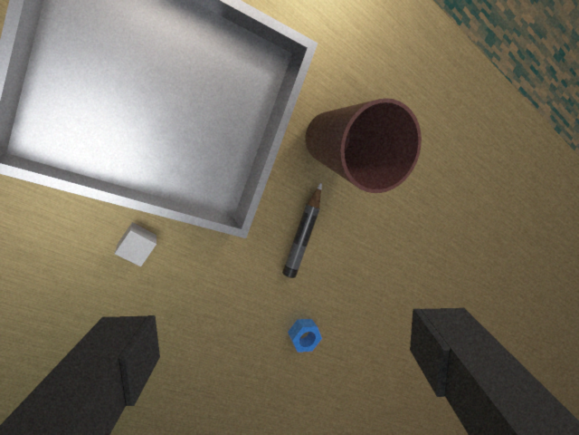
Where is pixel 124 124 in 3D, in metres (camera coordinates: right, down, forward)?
(-0.137, -0.077, 0.298)

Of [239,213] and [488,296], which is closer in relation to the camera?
[239,213]

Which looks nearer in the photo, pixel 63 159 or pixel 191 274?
pixel 63 159

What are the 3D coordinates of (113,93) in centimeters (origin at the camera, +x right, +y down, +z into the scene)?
(-14.2, -10.0, 29.0)

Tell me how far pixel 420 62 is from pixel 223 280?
0.308 metres

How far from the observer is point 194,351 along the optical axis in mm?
384

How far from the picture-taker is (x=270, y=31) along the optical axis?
289 mm

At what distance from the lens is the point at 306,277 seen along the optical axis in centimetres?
40.5

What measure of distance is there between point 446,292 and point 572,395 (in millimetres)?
448

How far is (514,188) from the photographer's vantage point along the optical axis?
1.564ft

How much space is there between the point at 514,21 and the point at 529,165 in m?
1.090

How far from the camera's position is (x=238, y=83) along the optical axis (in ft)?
1.049

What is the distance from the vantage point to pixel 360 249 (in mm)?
420

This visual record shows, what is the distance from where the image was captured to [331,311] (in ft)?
1.414

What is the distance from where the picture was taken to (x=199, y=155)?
32.6cm

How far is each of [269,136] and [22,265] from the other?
9.40 inches

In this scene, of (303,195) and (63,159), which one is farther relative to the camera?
(303,195)

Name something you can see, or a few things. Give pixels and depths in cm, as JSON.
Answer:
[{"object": "marker", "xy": [302, 235], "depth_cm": 37.1}, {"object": "cube", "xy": [136, 244], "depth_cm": 30.8}, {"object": "nut", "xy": [308, 339], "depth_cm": 42.2}, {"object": "cup", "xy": [368, 143], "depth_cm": 34.4}, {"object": "tray", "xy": [149, 102], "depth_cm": 30.0}]
